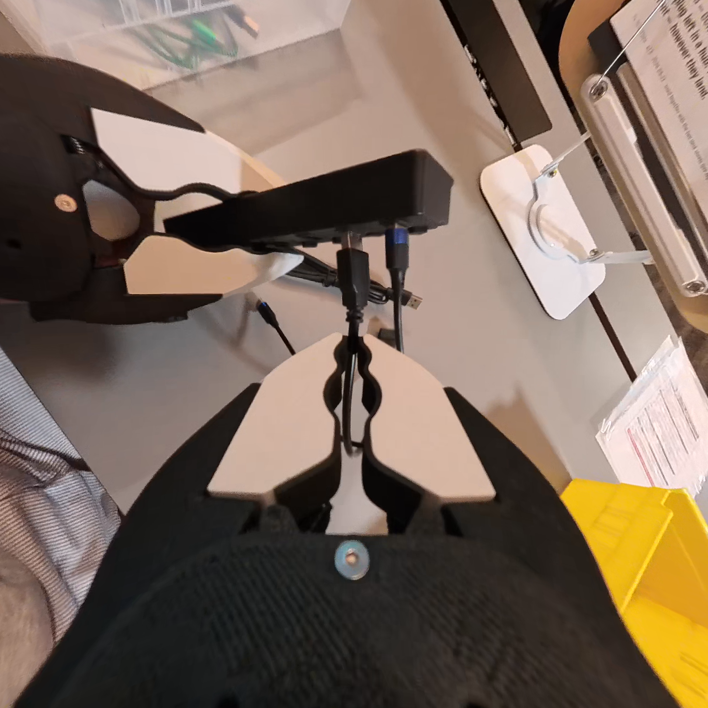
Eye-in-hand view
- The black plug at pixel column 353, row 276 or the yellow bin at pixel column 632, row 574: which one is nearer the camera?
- The black plug.
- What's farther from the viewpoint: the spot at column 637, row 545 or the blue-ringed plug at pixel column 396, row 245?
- The spot at column 637, row 545.
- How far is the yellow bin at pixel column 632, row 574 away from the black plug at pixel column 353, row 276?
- 0.334 m.
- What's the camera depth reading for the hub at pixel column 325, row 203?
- 0.123 m.
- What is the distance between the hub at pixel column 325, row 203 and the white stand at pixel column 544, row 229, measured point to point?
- 0.399 m.
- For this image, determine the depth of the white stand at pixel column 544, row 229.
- 0.400 m.
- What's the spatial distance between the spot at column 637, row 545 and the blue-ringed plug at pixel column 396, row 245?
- 0.345 m.
